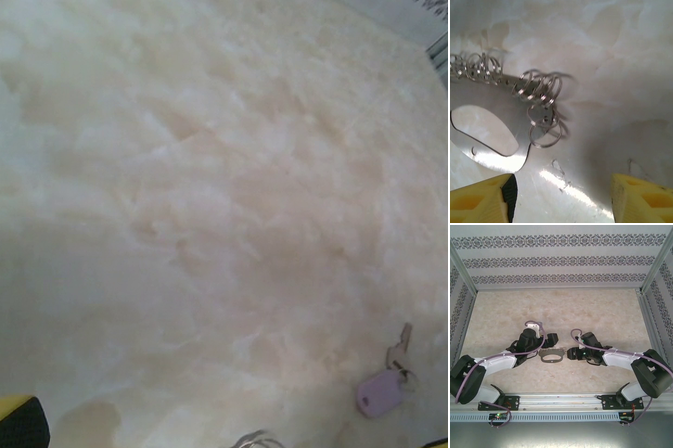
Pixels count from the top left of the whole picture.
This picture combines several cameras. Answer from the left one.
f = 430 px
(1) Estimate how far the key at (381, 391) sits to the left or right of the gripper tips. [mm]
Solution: 83mm to the right
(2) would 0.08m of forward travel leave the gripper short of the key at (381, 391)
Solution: yes
